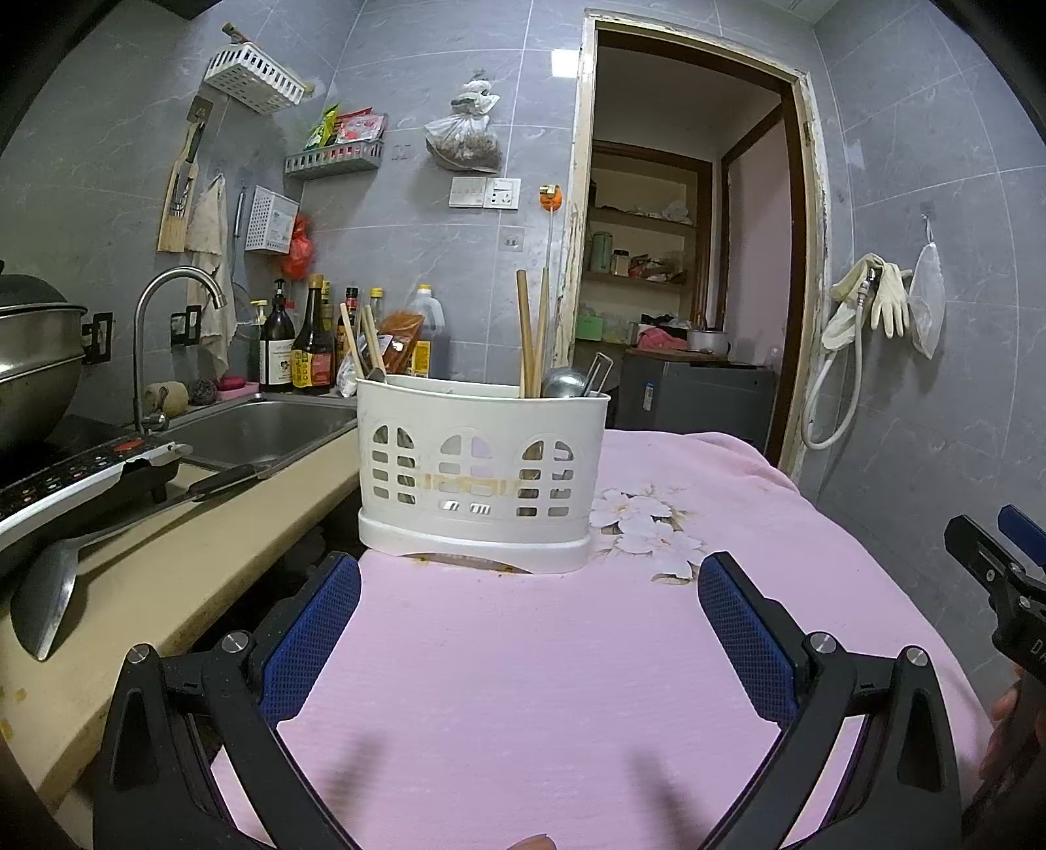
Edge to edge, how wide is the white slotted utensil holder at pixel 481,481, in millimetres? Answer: It's about 177 mm across.
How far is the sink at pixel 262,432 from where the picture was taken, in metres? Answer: That's 0.718 m.
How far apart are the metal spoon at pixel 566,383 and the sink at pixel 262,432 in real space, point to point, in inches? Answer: It's about 28.2 in.
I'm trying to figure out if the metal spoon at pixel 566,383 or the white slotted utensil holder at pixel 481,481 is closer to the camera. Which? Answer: The white slotted utensil holder is in front.
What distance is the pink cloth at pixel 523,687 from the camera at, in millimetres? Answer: About 175 mm from the camera.
